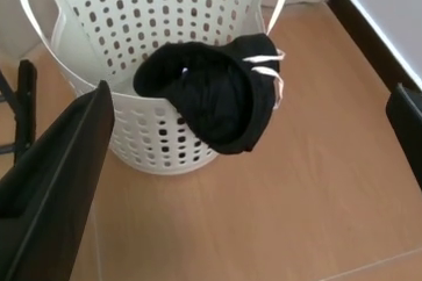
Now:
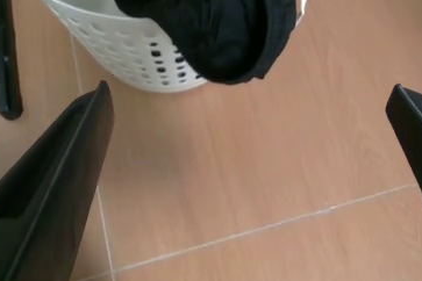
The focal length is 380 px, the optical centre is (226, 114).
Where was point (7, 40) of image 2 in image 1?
[30, 129]
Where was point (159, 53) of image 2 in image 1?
[166, 132]
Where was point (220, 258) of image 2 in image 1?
out of view
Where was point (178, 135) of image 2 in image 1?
[177, 213]
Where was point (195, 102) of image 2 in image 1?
[192, 185]
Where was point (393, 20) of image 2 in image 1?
[362, 116]
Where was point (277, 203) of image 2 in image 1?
[269, 277]
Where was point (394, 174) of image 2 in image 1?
[377, 249]
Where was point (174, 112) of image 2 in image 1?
[174, 192]
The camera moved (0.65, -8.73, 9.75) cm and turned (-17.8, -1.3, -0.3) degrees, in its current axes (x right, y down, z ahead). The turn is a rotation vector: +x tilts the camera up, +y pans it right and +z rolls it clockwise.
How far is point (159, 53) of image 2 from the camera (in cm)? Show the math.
Same point in image 1: (166, 132)
Lens distortion: small
With the camera's turn undone = (166, 132) rotated by (17.8, 1.3, 0.3) degrees = (173, 11)
Disparity in y = 11 - 53 = -42 px
Pixels from centre = 11 - 114 = -103 px
Depth = (focal length · move down - pixels from centre · move ahead) / disparity = (380 · (-8.73) - (-103) · 9.75) / (-42) = (-3317.4 - (-1004.25)) / (-42) = -2313.15 / (-42) = 55.1 cm
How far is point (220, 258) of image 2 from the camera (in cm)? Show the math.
Same point in image 1: out of view, so can't triangulate
Depth ≈ 66.9 cm
